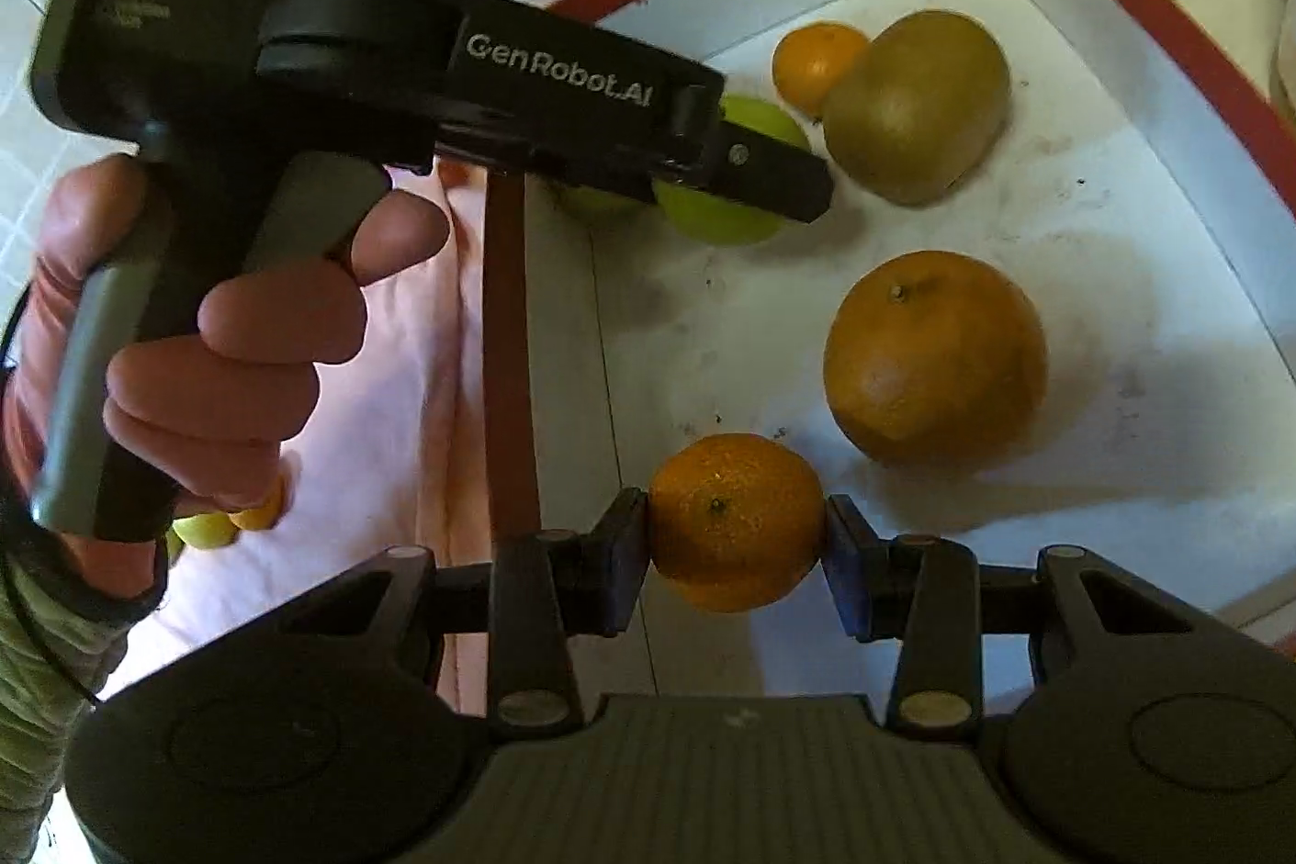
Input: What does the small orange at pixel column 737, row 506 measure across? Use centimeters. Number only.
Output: 3.3
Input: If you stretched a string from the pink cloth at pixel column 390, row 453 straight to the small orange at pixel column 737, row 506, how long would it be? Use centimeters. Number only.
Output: 22.2
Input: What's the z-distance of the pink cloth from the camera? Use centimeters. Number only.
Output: 27.8
